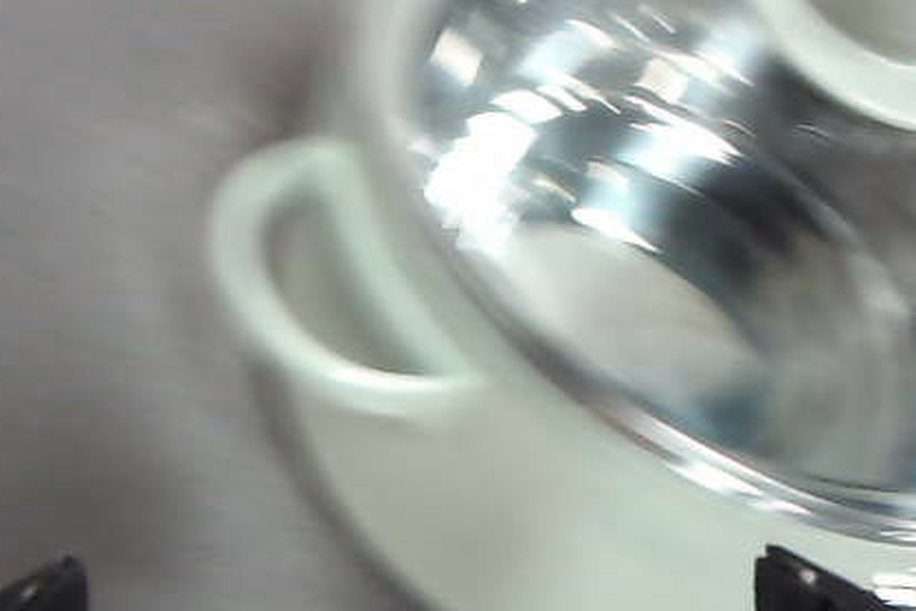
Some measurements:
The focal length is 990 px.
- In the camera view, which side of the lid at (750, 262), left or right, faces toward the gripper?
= left
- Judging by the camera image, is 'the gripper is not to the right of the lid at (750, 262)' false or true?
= true
